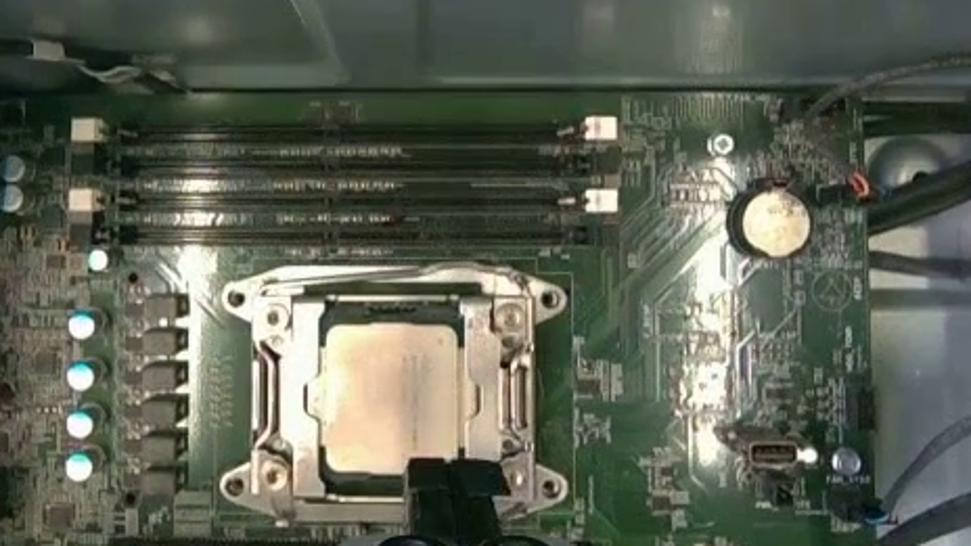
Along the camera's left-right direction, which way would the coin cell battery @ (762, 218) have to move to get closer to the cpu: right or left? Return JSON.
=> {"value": "left"}
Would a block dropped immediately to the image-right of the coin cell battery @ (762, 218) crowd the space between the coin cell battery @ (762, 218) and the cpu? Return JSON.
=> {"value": "no"}
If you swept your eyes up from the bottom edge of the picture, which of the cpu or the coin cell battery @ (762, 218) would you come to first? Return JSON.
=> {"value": "the cpu"}
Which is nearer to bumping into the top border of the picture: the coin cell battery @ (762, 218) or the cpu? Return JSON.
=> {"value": "the coin cell battery"}
